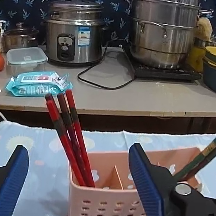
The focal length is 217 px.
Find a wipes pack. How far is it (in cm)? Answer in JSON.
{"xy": [38, 84], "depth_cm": 65.1}
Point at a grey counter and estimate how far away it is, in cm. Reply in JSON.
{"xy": [147, 98], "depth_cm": 66.6}
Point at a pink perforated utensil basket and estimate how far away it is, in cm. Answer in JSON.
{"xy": [108, 210], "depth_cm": 22.7}
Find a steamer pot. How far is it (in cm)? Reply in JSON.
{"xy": [165, 27], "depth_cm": 69.8}
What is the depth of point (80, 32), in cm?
81.6
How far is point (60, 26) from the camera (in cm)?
81.3
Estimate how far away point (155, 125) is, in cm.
65.5
